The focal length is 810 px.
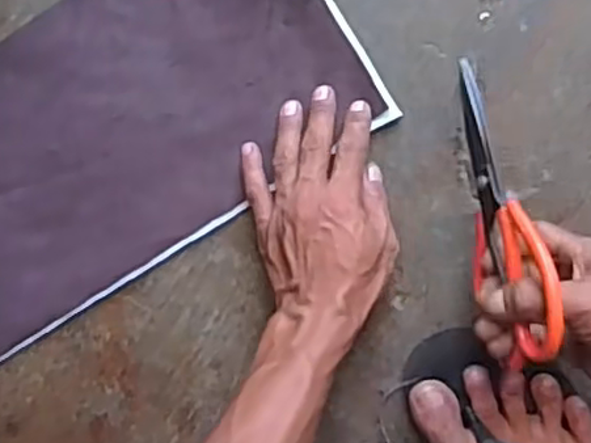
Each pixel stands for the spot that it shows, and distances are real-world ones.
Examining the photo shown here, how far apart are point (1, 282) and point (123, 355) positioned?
0.109m

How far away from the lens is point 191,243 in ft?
2.001

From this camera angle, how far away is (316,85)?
23.37 inches

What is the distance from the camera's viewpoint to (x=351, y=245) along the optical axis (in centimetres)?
53.4

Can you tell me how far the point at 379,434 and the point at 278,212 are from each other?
0.189 metres

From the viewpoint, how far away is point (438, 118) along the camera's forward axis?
0.597 m

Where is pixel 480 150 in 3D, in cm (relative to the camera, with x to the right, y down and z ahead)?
(12.3, -4.8, 54.8)

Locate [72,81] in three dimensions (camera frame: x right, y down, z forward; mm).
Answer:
(-169, -106, 600)

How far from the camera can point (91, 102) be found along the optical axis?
600 millimetres

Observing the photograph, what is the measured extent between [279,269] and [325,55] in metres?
0.162

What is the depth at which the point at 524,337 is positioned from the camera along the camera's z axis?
0.516 meters

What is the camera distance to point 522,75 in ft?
1.936

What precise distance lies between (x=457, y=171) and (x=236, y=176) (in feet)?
0.533

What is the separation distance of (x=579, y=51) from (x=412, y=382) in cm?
26.8

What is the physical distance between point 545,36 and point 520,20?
21 mm

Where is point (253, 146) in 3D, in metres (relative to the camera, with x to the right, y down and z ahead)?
(-0.032, -0.056, 0.595)

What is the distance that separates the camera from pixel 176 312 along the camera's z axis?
61.7 cm

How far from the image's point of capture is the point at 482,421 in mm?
583
